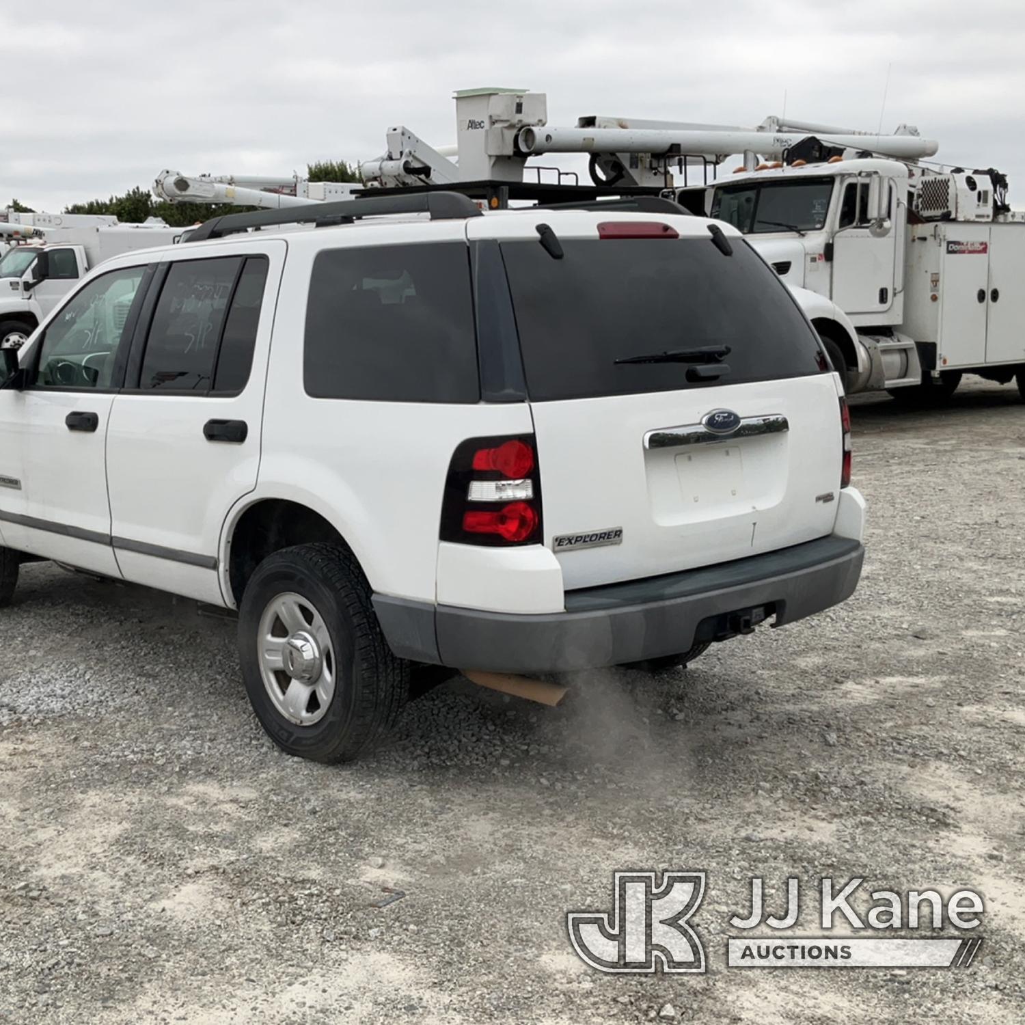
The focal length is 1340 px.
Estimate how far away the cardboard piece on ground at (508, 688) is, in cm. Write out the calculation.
Endpoints: (464, 671), (563, 697)
Real span ~ 32.4 cm
Apparent span = sqrt((563 - 464)**2 + (697 - 671)**2) = 102 px
Depth = focal length * real span / apparent span = 1340 * 32.4 / 102 = 425.6 cm
